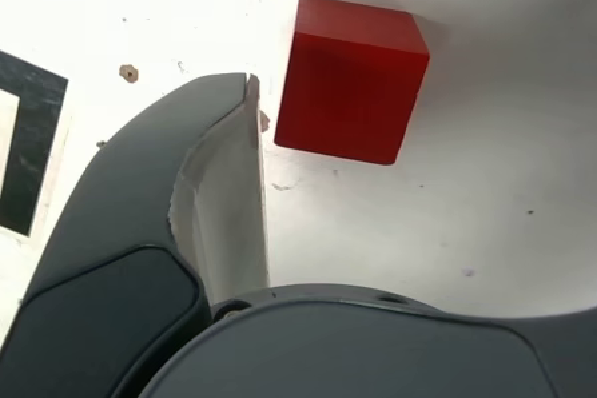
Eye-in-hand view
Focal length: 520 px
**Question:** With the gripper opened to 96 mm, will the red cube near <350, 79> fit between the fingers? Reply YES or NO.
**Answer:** YES

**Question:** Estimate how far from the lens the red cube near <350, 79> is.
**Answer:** 15.6 cm

